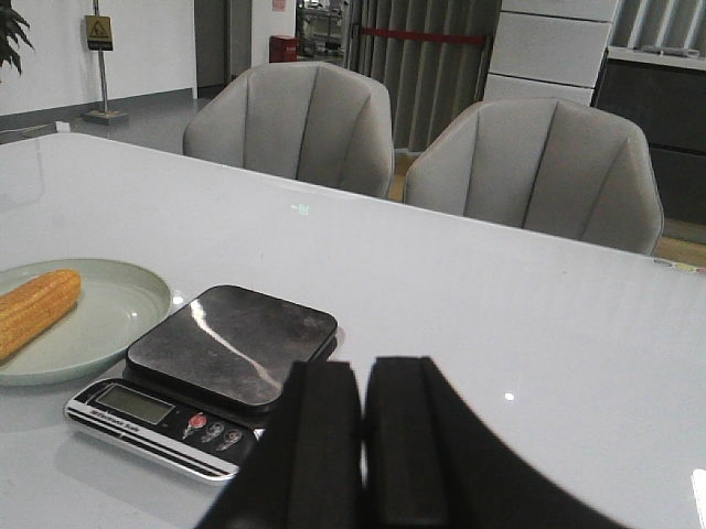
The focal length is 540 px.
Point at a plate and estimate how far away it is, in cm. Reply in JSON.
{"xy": [124, 300], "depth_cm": 55.1}
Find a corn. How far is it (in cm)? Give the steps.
Location: (38, 303)
Endpoints: (19, 287), (47, 328)
Apparent size = sqrt((47 - 19)**2 + (328 - 287)**2) = 50 px
True size ~ 4.3 cm
Depth = focal length * true size / apparent size = 540 * 4.3 / 50 = 46.4 cm
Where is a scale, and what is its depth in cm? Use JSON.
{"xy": [192, 391], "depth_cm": 40.7}
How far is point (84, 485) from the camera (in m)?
0.362
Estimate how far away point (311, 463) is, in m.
0.078
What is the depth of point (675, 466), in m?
0.432
